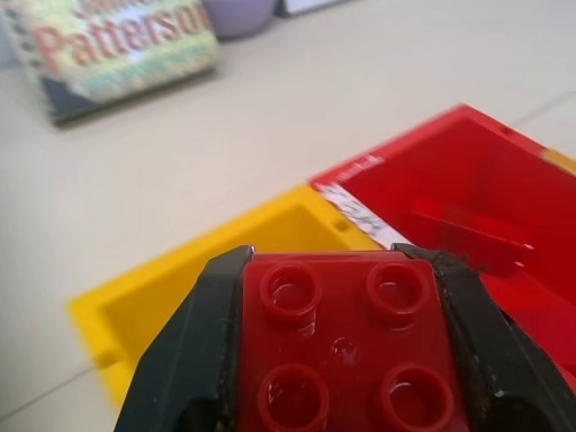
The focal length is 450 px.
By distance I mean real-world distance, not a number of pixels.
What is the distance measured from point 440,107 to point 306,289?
371 millimetres

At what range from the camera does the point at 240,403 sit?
6.3cm

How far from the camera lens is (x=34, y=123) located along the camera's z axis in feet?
1.338

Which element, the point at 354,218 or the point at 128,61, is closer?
the point at 354,218

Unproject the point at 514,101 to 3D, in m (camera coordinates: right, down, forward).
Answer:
(0.207, -0.105, 0.402)

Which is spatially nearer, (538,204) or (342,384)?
(342,384)

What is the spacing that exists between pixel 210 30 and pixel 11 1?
167mm

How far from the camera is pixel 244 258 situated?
0.279 ft

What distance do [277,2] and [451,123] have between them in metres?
0.375

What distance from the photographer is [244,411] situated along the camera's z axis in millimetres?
63

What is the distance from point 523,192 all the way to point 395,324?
204 millimetres

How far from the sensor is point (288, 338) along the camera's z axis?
0.225 ft

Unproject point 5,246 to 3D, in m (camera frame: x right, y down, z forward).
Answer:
(-0.193, 0.021, 0.299)

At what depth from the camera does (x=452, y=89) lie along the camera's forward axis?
42.1cm

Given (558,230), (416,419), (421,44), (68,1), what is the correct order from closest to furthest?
(416,419)
(558,230)
(68,1)
(421,44)

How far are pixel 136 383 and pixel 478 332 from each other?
50 millimetres

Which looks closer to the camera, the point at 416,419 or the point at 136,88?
the point at 416,419

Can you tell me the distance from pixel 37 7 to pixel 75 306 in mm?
316

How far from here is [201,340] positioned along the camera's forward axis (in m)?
0.065

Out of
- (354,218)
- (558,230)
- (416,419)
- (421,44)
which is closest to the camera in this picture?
(416,419)

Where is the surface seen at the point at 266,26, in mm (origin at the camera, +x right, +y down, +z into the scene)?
(-27, -230, 536)

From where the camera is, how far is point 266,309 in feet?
0.225

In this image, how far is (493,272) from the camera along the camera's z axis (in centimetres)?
25.9
